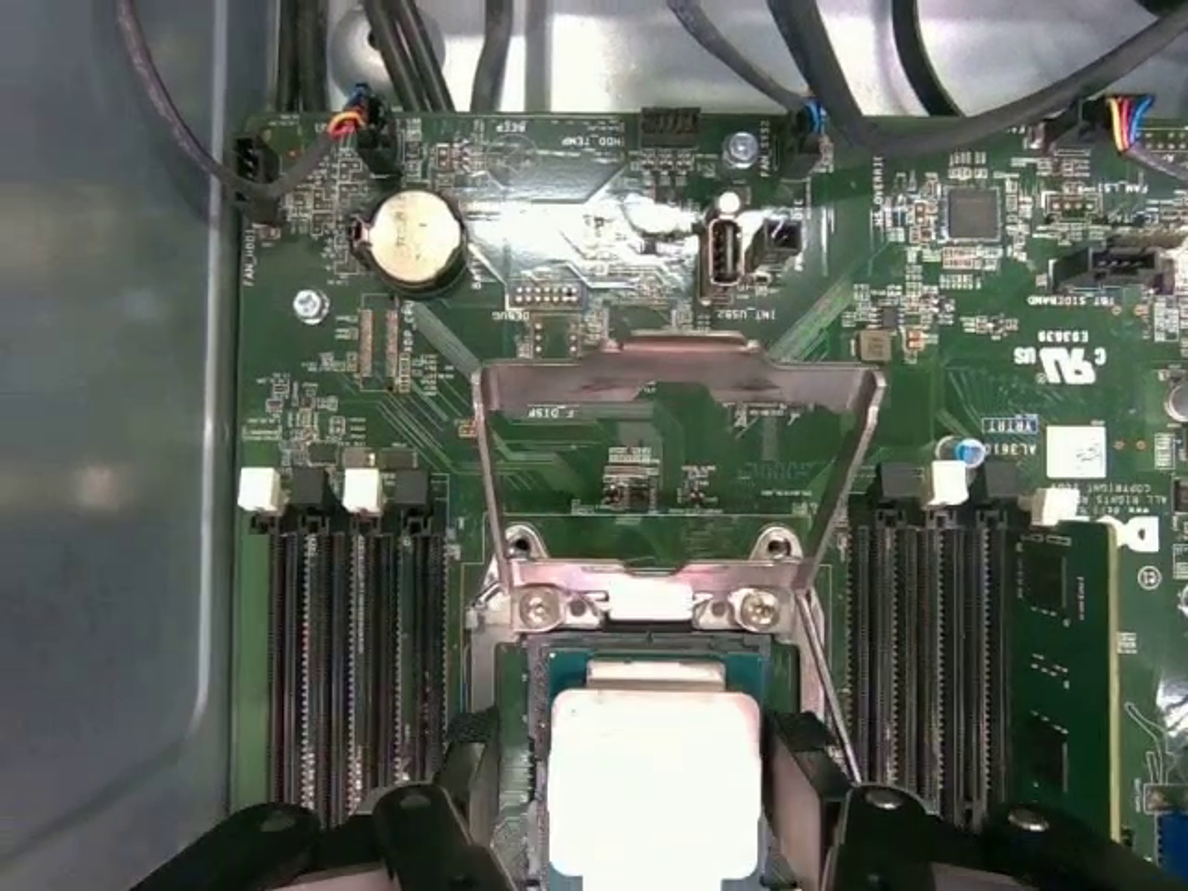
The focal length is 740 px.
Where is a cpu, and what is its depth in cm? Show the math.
Position in the image: (656, 786)
Opposite edges: (546, 774), (761, 774)
Size in pixels = 761 − 546 = 215 px
Actual size ≈ 4.2 cm
Distance from the camera = focal length × actual size / size in pixels = 740 × 4.2 / 215 = 14.5 cm
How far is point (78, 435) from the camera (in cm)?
11.6
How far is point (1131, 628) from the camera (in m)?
0.161
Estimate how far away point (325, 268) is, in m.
0.163
